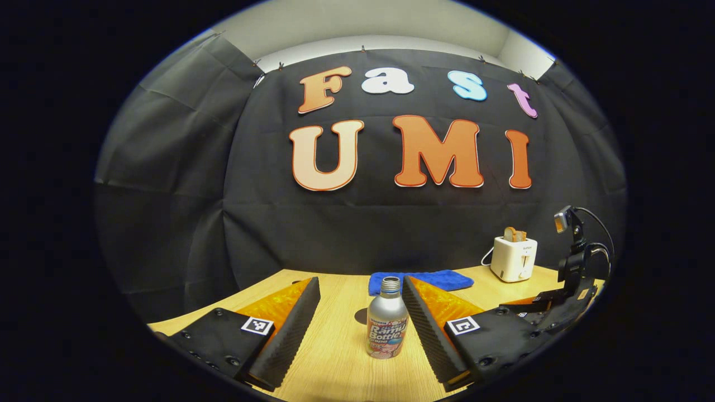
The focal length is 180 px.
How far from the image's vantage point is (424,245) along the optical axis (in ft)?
1.967

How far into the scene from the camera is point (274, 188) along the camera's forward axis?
1.994ft

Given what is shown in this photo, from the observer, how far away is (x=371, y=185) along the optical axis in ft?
1.921

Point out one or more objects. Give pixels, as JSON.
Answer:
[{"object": "silver water bottle", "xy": [387, 321]}]

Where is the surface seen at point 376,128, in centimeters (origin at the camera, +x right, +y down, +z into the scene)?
(6.5, -30.3, 56.9)

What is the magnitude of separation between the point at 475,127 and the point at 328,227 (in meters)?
0.734

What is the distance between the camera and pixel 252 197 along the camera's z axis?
60.9 cm

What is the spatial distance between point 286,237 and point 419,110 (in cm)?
73.4

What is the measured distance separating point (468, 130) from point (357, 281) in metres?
0.764

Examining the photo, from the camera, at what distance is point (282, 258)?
0.624 m

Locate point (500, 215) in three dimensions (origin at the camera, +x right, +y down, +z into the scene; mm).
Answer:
(604, 50, 578)

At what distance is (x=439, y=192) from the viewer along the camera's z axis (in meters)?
0.577

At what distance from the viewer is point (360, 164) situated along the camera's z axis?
58.0cm

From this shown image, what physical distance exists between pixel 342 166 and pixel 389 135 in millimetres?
203

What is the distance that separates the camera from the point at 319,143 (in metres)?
0.584
